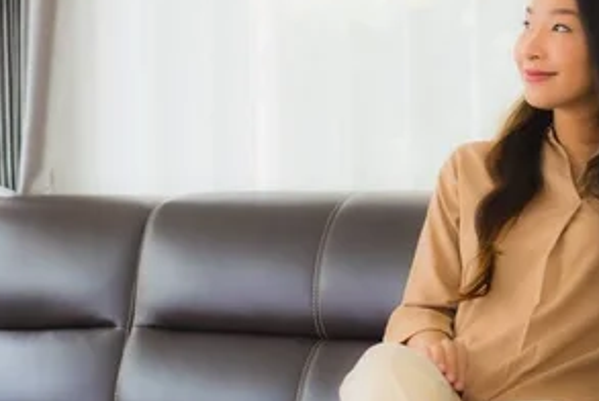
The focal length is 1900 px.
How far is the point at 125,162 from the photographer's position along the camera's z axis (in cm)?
410

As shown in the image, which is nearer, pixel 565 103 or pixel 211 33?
pixel 565 103

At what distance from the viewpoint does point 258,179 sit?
3964 mm

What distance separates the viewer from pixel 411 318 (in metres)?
2.91

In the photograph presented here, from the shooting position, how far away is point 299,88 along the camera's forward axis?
3901 millimetres

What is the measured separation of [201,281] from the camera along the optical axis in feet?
11.0

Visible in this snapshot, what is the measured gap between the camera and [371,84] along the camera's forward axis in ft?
12.5

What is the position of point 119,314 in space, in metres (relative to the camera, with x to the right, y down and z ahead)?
(-0.33, 0.21, 3.47)

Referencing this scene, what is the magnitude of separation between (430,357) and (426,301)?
0.57 feet

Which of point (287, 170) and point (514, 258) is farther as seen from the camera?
point (287, 170)

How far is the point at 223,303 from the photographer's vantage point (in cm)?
332

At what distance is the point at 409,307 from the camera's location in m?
2.94

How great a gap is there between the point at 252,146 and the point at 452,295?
113 centimetres

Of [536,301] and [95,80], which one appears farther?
[95,80]

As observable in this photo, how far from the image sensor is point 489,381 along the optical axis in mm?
2787

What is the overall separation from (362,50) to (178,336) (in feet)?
2.56

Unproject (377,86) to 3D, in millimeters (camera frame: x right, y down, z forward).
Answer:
(155, -227, 3809)

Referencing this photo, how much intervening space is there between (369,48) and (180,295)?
738 millimetres

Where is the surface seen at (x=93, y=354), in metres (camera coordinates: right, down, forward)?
(-0.37, 0.28, 3.44)

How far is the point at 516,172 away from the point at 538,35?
0.69 ft

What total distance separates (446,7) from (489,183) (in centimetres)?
86
